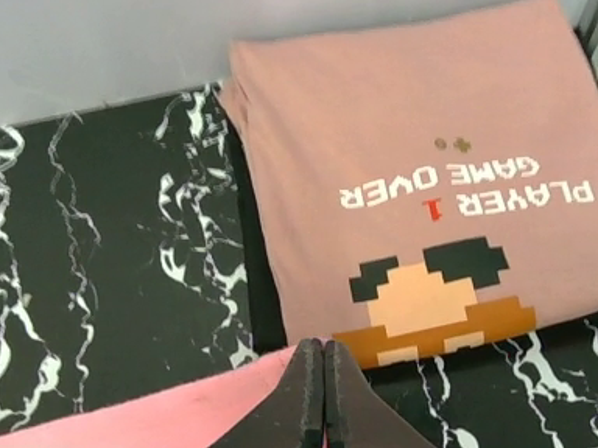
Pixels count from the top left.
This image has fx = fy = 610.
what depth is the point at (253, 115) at 37.2 centimetres
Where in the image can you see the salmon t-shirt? (449, 209)
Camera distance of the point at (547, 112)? 36.5 centimetres
